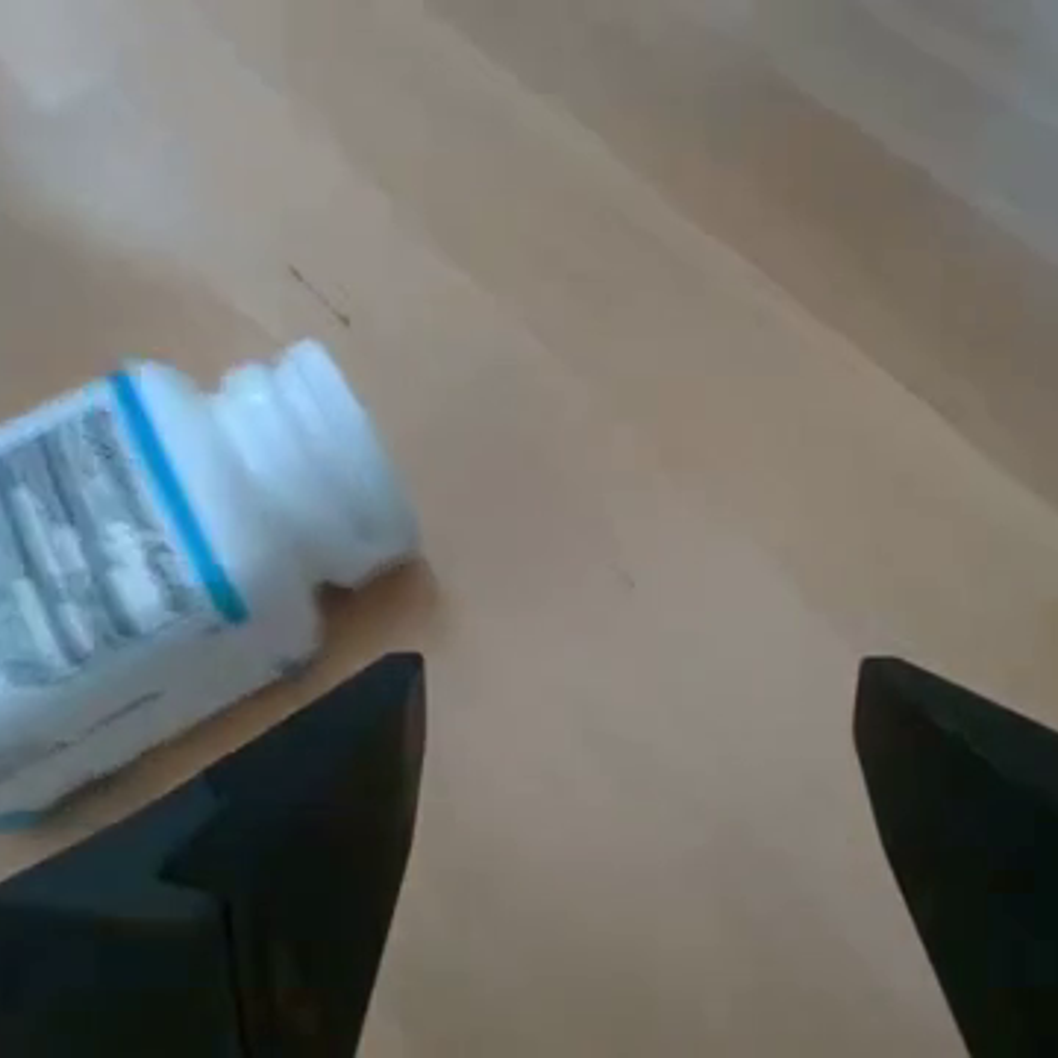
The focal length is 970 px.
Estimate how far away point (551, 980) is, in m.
0.140
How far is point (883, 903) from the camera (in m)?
0.144
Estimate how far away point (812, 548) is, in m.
0.172
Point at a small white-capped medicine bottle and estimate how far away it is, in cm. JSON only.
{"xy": [45, 598], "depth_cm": 12.8}
